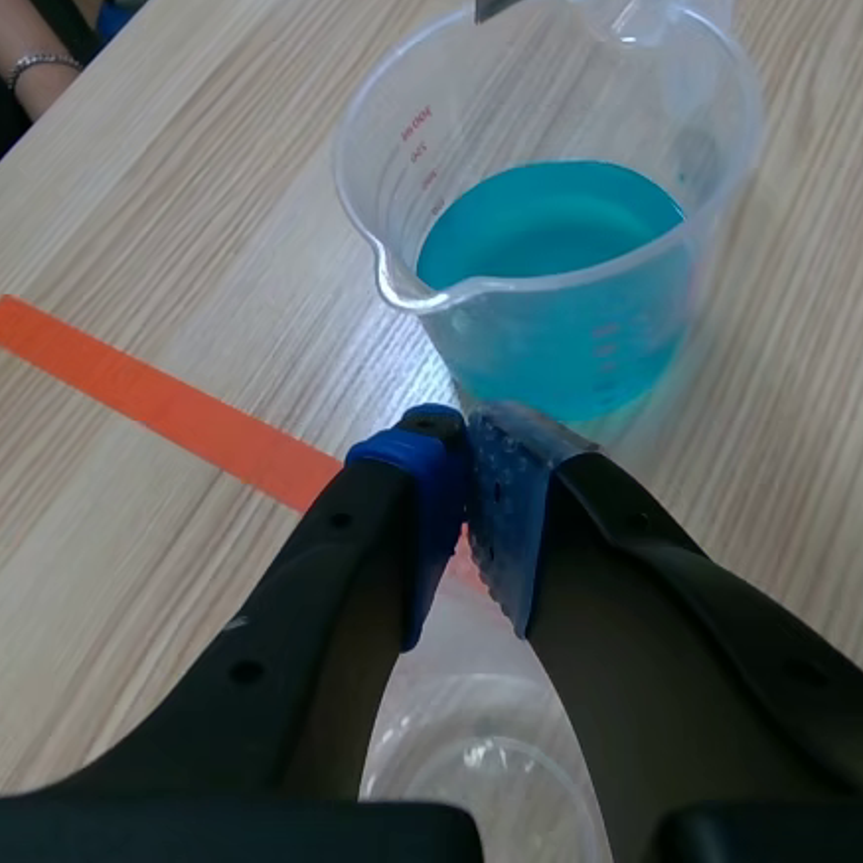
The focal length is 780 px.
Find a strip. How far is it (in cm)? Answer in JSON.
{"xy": [255, 453], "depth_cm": 25.4}
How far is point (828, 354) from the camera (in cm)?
22.3
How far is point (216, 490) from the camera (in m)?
0.250
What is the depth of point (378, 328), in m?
0.265
